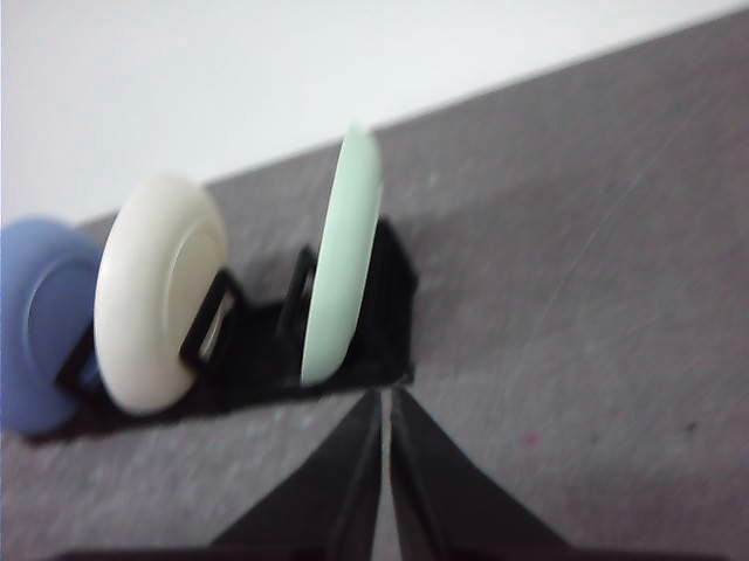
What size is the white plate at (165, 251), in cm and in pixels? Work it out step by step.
Actual span ~ 17.6 cm
Edges: (124, 408), (185, 181)
Span in the image = sqrt((185 - 124)**2 + (408 - 181)**2) = 235 px
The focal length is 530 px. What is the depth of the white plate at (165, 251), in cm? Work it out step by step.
Depth = focal length * actual span / span in the image = 530 * 17.6 / 235 = 39.7 cm
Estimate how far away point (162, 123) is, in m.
0.791
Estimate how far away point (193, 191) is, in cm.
42.6
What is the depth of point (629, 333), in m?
0.360
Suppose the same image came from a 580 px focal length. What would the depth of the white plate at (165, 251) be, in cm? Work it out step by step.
Depth = focal length * actual span / span in the image = 580 * 17.6 / 235 = 43.4 cm
